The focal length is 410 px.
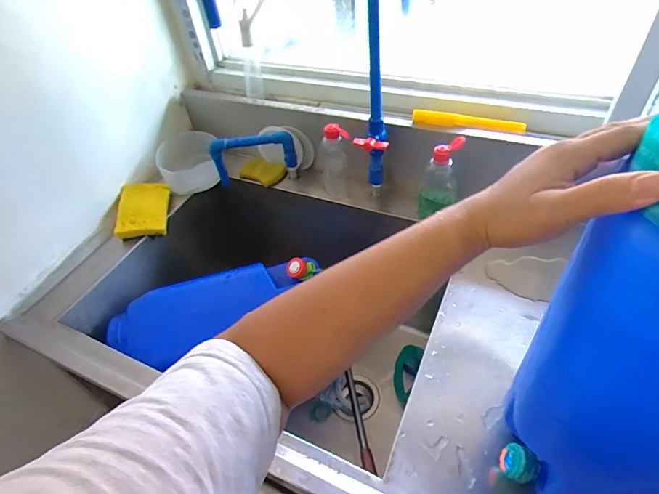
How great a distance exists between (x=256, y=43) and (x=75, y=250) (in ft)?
2.233

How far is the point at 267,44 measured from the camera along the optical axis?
112.2 cm

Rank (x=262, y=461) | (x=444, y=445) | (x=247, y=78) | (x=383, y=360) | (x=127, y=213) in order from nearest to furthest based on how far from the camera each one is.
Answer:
(x=262, y=461) < (x=444, y=445) < (x=127, y=213) < (x=247, y=78) < (x=383, y=360)

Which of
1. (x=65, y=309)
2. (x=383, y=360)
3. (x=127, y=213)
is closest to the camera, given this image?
(x=65, y=309)

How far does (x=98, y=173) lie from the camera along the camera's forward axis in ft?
2.658

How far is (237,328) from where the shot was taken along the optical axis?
320mm

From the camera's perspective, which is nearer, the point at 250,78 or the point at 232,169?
the point at 250,78

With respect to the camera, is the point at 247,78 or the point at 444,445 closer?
the point at 444,445

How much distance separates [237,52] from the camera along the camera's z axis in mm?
1017

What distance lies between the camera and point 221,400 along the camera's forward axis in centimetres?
25.7

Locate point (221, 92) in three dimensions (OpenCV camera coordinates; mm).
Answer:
(-270, -388, 1027)

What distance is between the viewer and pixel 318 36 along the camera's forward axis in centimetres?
127.3

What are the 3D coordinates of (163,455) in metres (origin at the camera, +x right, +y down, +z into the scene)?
(-0.086, 0.109, 0.213)

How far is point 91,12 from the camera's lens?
577mm

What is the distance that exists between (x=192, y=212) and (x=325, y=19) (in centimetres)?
76.8

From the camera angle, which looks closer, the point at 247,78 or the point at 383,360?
the point at 247,78

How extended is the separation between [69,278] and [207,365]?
637 mm

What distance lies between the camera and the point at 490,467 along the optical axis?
0.514m

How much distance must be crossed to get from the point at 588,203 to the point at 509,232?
50 millimetres

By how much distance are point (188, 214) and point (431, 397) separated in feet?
2.136

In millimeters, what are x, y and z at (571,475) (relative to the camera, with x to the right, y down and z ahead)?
(223, 211, 377)

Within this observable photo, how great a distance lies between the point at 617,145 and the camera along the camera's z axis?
266mm

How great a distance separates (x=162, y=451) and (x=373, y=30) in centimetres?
64.0
